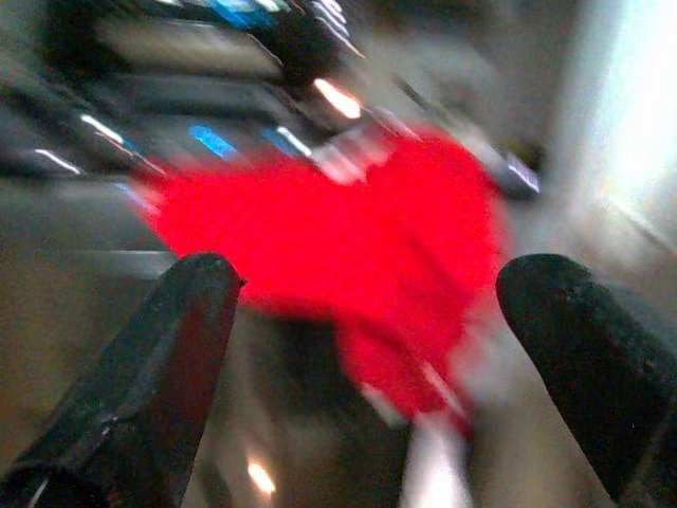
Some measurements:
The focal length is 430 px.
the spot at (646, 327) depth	0.066 meters
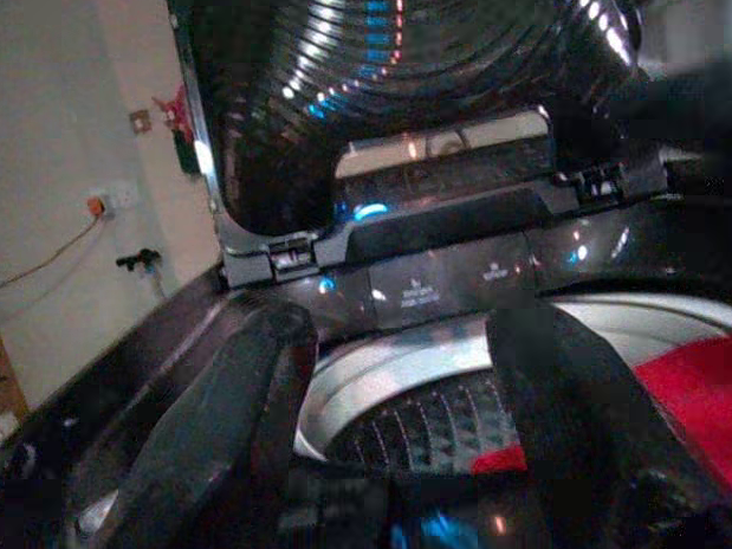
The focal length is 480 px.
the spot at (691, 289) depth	0.473 meters
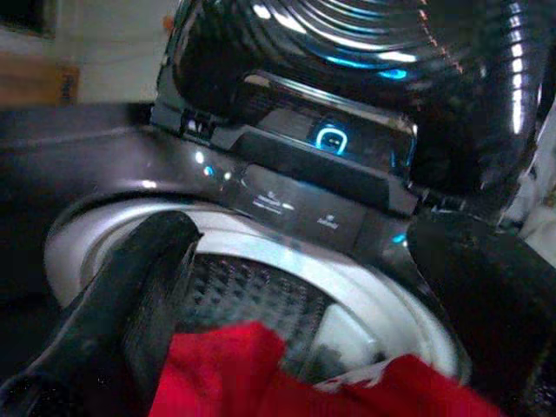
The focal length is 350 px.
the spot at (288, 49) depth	0.447 meters
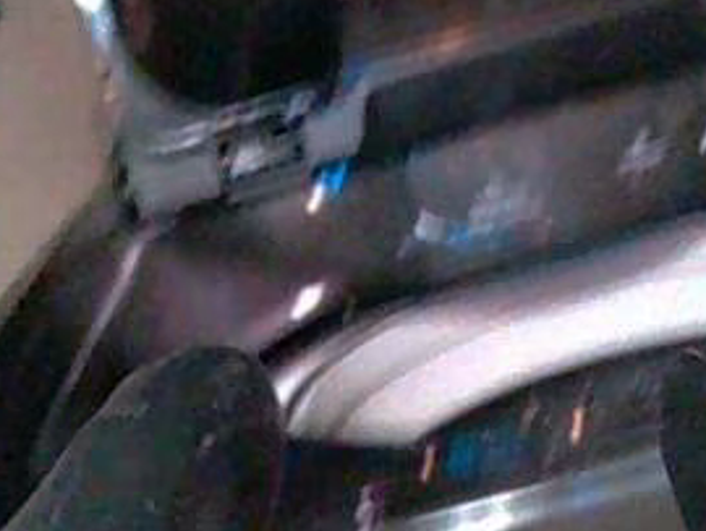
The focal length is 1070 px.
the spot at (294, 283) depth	0.633 meters
